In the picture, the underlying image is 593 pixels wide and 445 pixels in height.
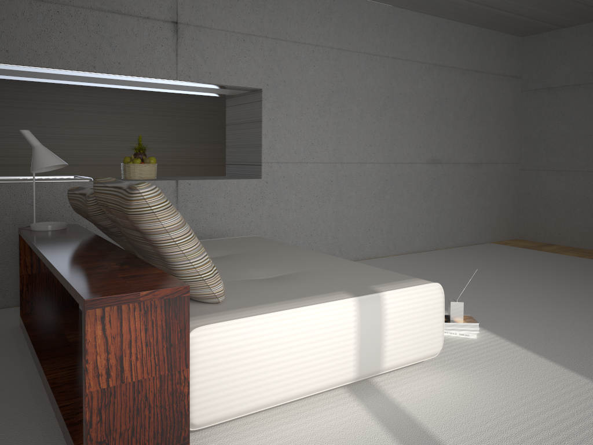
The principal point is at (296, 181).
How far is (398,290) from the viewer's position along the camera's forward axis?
2790mm

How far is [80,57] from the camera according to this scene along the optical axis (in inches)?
173

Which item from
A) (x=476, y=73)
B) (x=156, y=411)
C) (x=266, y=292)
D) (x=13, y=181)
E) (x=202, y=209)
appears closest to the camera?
(x=156, y=411)

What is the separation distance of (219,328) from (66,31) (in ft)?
10.8

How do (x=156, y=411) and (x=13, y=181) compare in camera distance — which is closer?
(x=156, y=411)

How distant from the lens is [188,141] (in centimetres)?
928

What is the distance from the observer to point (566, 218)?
24.3ft

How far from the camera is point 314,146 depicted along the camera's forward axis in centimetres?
581

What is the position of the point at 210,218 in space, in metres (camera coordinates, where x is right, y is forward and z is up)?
(-0.86, 5.13, -0.37)

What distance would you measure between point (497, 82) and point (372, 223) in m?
3.14

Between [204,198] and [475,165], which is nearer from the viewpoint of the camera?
[204,198]

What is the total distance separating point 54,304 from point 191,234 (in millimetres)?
2012

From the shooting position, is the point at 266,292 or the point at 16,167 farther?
the point at 16,167

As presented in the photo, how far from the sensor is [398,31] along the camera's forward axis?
21.2 ft

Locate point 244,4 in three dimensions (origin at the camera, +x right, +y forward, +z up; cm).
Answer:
(-54, 524, 181)

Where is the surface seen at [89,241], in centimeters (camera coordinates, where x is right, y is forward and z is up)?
(-125, 309, -36)

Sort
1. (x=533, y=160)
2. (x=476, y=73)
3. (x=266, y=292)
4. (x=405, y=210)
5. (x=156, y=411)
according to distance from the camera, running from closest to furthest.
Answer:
(x=156, y=411)
(x=266, y=292)
(x=405, y=210)
(x=476, y=73)
(x=533, y=160)

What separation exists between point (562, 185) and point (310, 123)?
414cm

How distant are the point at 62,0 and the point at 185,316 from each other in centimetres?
340

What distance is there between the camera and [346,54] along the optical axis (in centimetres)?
600

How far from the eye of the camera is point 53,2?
14.0ft

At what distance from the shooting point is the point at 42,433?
2274mm

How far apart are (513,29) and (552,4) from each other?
48.6 inches
